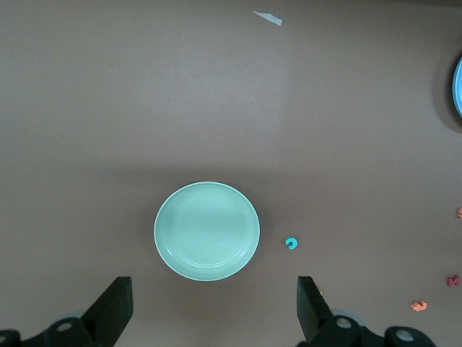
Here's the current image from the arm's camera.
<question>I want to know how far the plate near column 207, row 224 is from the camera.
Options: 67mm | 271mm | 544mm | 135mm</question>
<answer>544mm</answer>
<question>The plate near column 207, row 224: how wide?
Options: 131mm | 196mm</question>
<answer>196mm</answer>
